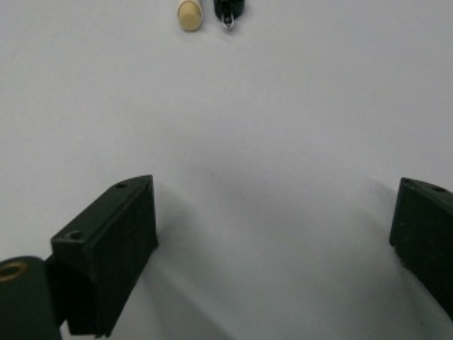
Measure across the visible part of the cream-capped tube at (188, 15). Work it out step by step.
True size: about 1.1 cm
Edge pixels: (177, 15), (201, 15)
Size in the image = 201 - 177 = 24 px
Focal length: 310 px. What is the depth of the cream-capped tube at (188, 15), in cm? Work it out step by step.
Distance = focal length * true size / size in the image = 310 * 1.1 / 24 = 14.2 cm
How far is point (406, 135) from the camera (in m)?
0.124
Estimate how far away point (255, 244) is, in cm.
10.2
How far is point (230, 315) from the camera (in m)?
0.092
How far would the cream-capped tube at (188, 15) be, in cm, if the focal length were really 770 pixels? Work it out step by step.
Distance = focal length * true size / size in the image = 770 * 1.1 / 24 = 35.3 cm
